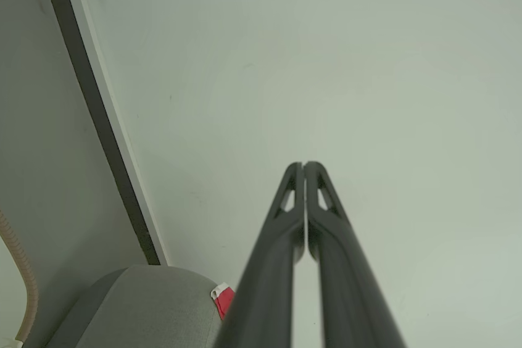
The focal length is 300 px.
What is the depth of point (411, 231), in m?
0.851
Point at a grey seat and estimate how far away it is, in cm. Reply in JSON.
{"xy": [145, 313], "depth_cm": 56.9}
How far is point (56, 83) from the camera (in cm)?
58.7
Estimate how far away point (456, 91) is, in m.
0.640
